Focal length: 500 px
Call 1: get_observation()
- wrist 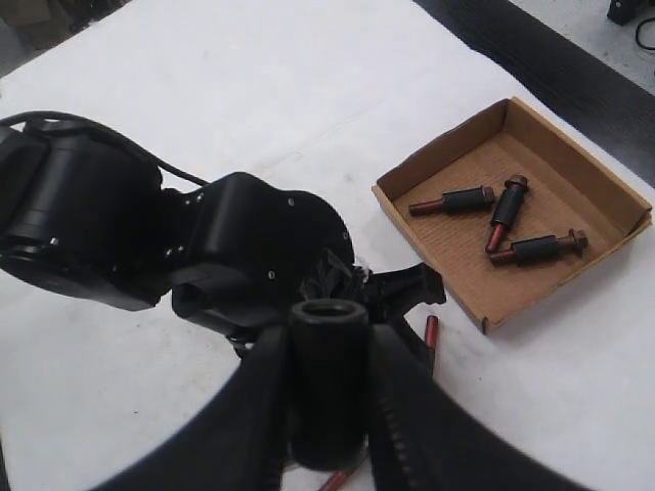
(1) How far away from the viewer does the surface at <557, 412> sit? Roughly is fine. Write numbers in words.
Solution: Thirty-six centimetres.
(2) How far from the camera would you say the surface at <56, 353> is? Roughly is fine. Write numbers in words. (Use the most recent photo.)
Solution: Forty-nine centimetres.
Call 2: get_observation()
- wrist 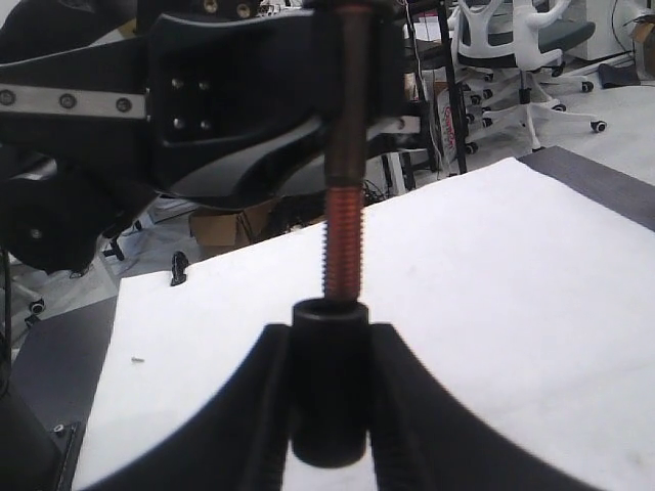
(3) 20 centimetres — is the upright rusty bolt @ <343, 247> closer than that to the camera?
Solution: Yes.
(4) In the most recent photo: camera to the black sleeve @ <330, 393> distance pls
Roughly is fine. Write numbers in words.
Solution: Eleven centimetres.
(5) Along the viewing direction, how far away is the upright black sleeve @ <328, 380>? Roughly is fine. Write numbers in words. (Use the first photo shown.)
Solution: Eleven centimetres.
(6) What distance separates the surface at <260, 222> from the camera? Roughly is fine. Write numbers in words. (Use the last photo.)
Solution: Two hundred fourteen centimetres.
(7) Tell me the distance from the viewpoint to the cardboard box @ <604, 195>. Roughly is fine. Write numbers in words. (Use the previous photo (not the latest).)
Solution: Forty-one centimetres.
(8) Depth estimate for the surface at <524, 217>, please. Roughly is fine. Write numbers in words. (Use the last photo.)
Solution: Sixty centimetres.
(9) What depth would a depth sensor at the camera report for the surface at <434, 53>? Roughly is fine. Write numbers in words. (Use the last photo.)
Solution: Two hundred six centimetres.
